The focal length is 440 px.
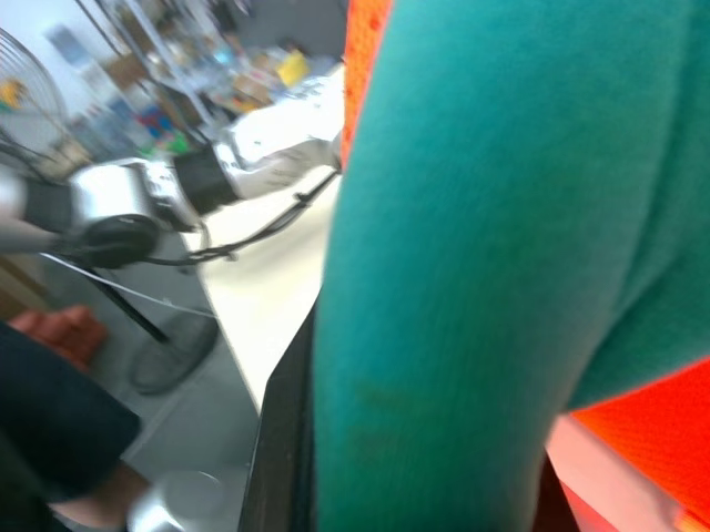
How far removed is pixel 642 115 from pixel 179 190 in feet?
1.194

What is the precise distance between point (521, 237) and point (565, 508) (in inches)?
1.54

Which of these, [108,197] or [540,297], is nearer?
[540,297]

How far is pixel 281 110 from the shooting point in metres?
0.371

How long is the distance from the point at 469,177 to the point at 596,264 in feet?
0.073

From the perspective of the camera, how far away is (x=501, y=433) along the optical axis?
0.059 metres

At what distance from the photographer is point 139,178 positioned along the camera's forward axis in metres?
0.366

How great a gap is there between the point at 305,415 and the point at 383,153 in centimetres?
3.9

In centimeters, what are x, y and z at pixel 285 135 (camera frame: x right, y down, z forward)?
(-5.3, -10.8, 36.4)

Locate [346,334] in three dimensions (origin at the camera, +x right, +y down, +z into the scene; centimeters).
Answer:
(0.0, 1.0, 6.3)

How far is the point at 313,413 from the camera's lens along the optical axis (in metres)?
0.065

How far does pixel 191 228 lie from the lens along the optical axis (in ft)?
1.300

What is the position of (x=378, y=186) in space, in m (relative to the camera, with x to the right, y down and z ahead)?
(0.004, -0.011, 0.062)

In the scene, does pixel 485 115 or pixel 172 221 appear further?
pixel 172 221

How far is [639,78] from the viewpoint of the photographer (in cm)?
5.8

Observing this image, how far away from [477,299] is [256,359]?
326 mm

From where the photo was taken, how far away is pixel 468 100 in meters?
0.058

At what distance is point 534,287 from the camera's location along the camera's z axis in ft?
0.196

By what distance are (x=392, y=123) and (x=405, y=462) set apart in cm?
4.6

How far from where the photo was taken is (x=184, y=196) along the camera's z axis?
1.218ft
